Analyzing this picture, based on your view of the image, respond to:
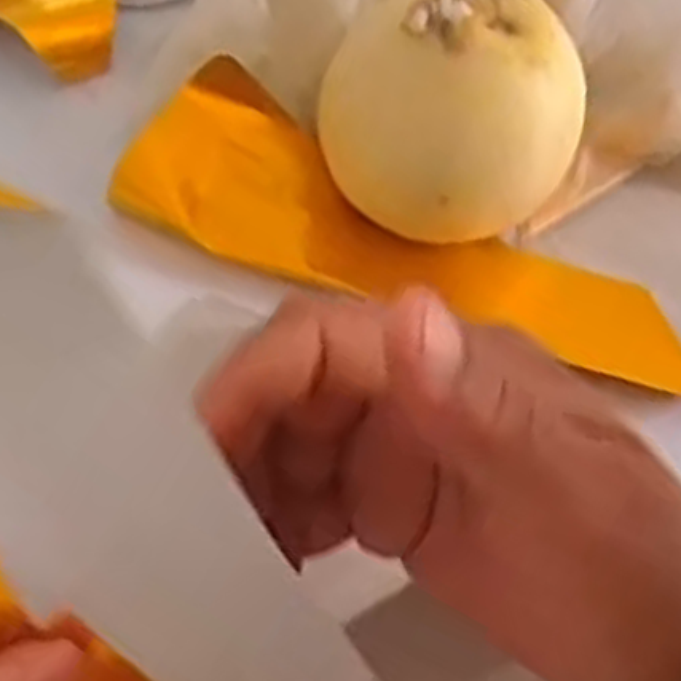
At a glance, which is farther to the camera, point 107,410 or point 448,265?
point 448,265

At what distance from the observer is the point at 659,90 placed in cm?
43.9

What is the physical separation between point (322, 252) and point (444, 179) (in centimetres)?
5.0

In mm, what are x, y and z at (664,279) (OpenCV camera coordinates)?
(112, -21, 414)

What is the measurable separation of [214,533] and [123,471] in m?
0.019

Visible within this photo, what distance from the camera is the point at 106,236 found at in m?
0.426

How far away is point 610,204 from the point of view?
1.440 feet

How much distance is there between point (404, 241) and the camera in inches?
16.34

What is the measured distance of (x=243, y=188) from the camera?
41.3 centimetres

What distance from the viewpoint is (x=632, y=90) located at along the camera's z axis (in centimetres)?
44.3

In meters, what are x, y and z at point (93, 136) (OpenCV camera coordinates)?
(-0.089, -0.074, 0.445)

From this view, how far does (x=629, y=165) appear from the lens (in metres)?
0.444

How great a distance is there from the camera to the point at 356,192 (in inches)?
16.09

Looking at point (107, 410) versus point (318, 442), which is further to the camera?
point (318, 442)

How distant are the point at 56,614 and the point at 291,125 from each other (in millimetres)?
256

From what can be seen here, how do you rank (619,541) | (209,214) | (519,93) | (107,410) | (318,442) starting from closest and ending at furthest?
(107,410) < (619,541) < (318,442) < (519,93) < (209,214)

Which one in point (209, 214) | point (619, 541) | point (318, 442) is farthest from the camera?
point (209, 214)

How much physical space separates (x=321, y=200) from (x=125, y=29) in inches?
4.74

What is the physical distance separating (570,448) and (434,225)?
0.573ft

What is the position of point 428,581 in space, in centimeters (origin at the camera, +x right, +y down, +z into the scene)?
(2.2, 6.1, 30.6)

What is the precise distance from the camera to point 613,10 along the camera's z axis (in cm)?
44.5

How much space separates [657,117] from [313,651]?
289mm
